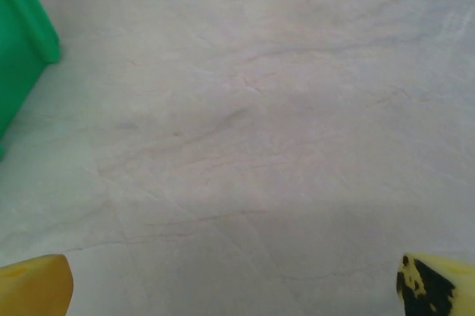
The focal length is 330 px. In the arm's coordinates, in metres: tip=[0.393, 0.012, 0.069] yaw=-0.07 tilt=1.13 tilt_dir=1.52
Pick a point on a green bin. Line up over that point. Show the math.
Green bin: at (12, 43)
Where the gripper would land: (239, 314)
Offset right in the image ≈ -0.139 m
Offset up in the image ≈ 0.149 m
Image right, in the arm's axes = (cos(yaw), sin(yaw)) = (cos(-0.07), sin(-0.07)) = (0.998, -0.070)
Image up, in the arm's axes = (-sin(yaw), cos(yaw)) = (0.070, 0.998)
Move = offset right × image right + offset up × image up = -0.139 × (0.998, -0.070) + 0.149 × (0.070, 0.998) = (-0.128, 0.158) m
New position = tip + move = (0.393, 0.012) + (-0.128, 0.158) = (0.265, 0.170) m
Length of the move = √((-0.128)² + 0.158²) = 0.203 m
Lined up before moving (within 0.02 m)? 0.203 ≥ 0.02, so no
